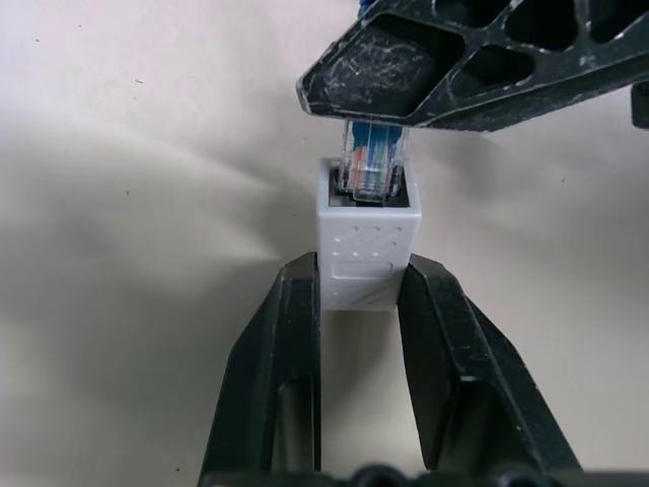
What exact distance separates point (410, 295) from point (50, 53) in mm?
120

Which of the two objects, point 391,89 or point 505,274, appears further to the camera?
point 505,274

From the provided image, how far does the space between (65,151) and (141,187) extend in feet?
0.073

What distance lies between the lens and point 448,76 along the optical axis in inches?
2.33

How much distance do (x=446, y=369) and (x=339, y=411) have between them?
0.037 metres

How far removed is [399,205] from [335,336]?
37mm

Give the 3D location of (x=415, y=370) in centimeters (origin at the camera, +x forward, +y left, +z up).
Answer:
(8.0, -1.8, -2.5)

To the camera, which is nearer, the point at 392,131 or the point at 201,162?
the point at 392,131

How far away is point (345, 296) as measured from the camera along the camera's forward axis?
0.094 m

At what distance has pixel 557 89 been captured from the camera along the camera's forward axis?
5.8 centimetres

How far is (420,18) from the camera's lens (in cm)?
5.6

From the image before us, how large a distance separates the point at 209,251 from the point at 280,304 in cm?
3.4

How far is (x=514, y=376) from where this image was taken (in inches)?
2.43

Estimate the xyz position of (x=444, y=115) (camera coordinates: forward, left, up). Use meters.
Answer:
(0.061, -0.019, 0.020)

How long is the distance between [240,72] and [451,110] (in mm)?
84

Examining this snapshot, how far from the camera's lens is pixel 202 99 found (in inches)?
4.62

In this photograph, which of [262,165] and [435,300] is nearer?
[435,300]

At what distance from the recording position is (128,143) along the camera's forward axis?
10.8 centimetres

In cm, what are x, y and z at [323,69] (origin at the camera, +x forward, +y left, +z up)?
(6.1, 0.0, 2.7)

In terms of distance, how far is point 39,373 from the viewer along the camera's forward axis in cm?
8.7

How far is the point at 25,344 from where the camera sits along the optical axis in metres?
0.088
